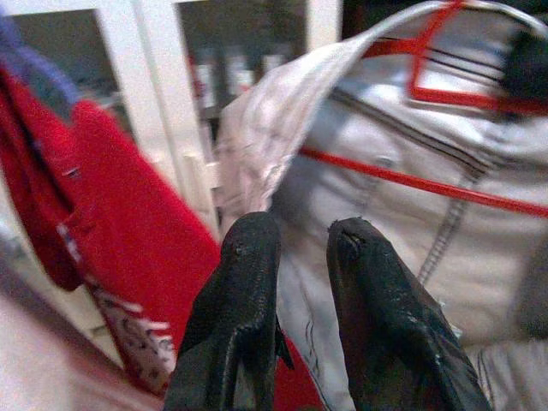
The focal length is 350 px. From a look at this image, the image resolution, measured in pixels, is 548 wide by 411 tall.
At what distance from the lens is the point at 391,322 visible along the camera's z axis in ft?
0.20

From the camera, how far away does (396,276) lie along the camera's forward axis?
6.9 cm

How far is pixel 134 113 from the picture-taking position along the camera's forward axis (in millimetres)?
654

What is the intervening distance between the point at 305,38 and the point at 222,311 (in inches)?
28.57

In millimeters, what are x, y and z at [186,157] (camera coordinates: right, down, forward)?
(-192, -102, 732)

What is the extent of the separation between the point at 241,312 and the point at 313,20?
2.341 ft

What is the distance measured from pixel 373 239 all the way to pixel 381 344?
0.03 m

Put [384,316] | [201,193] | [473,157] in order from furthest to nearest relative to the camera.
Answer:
1. [201,193]
2. [473,157]
3. [384,316]

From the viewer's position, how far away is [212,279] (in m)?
0.07

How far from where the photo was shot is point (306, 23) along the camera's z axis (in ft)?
2.21

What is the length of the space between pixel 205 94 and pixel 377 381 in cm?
74.8

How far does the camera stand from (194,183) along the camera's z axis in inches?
30.27

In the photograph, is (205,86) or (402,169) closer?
(402,169)

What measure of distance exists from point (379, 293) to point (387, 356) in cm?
1.1

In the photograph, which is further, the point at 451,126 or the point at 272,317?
the point at 451,126

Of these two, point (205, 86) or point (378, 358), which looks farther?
point (205, 86)

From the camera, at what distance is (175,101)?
666 millimetres

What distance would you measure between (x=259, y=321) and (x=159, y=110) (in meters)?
0.68

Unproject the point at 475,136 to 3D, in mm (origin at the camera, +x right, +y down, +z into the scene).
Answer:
(124, -44, 217)

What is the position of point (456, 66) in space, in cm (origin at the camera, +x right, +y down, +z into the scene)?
(11.2, -8.8, 21.6)

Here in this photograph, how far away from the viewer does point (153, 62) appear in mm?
613

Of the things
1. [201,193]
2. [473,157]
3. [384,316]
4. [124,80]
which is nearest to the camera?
[384,316]

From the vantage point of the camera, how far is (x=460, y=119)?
0.22 metres
